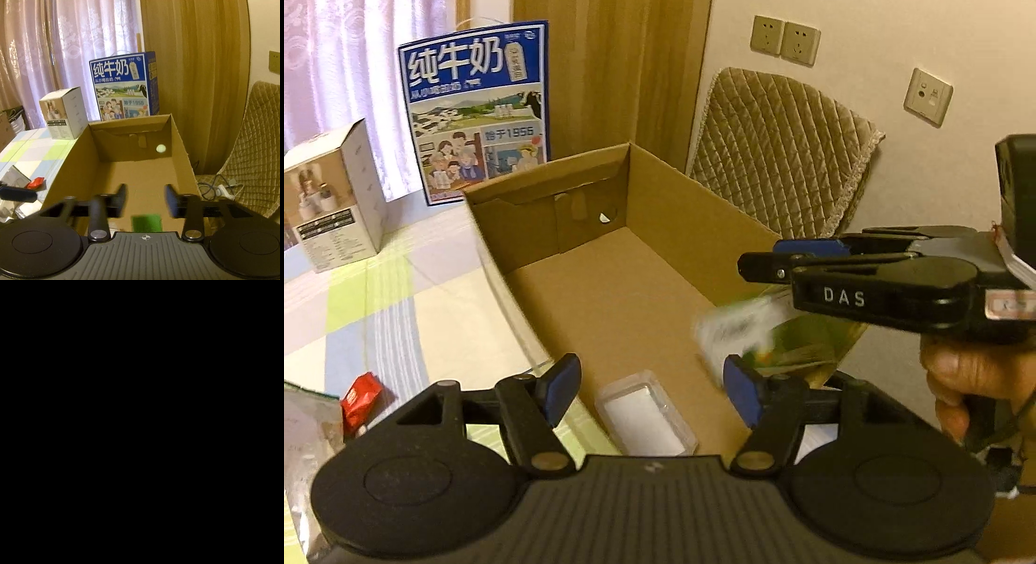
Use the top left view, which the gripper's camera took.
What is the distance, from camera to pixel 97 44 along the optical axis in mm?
1229

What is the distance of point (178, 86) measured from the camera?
0.651 metres

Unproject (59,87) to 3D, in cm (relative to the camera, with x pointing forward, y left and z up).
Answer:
(138.2, 79.3, 51.8)

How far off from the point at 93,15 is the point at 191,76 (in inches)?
45.25

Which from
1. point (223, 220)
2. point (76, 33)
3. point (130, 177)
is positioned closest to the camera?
point (223, 220)

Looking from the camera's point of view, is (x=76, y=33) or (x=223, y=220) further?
(x=76, y=33)

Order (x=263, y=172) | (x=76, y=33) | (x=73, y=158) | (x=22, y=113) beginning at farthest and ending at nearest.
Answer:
1. (x=22, y=113)
2. (x=76, y=33)
3. (x=263, y=172)
4. (x=73, y=158)

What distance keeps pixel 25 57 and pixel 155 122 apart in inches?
65.65

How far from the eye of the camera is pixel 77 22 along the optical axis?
3.662 feet

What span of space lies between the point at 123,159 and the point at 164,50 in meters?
0.457

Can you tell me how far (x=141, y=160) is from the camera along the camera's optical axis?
445 mm

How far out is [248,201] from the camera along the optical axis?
1.823 feet

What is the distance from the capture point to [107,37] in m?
1.197

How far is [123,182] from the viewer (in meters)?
0.385

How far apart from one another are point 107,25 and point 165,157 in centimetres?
131.8

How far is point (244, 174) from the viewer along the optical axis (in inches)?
24.23

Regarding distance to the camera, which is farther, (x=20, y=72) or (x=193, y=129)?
(x=20, y=72)

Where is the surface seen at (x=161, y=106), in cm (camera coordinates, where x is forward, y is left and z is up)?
(69.9, -9.5, 14.9)

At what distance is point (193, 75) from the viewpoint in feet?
2.049

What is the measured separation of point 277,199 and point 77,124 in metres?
0.803

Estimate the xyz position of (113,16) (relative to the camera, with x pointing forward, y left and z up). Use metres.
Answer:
(1.085, 0.241, 1.079)

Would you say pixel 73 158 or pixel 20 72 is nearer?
pixel 73 158

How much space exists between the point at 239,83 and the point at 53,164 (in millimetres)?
855
